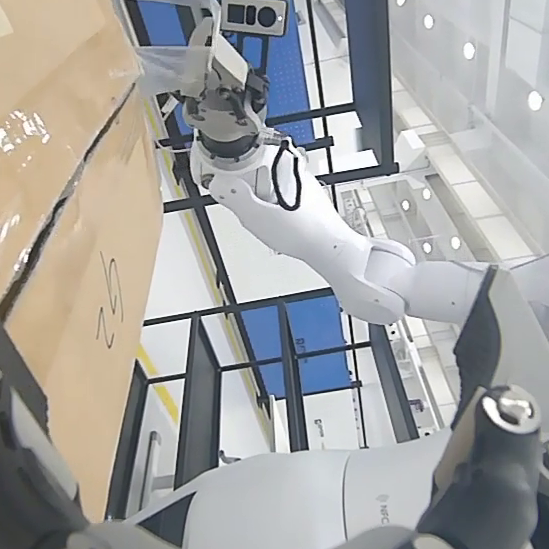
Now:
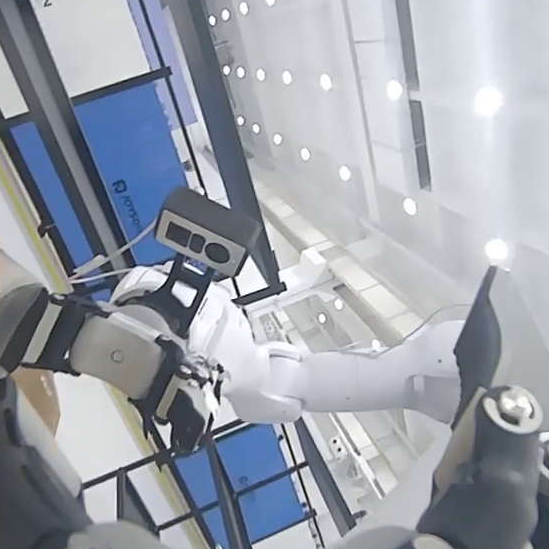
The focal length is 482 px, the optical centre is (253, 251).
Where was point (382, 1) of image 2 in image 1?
out of view
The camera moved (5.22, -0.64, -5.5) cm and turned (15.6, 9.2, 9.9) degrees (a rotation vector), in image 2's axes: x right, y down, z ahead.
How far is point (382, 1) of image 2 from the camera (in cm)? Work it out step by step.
Match in image 1: out of view, so can't triangulate
Depth ≈ 532.5 cm
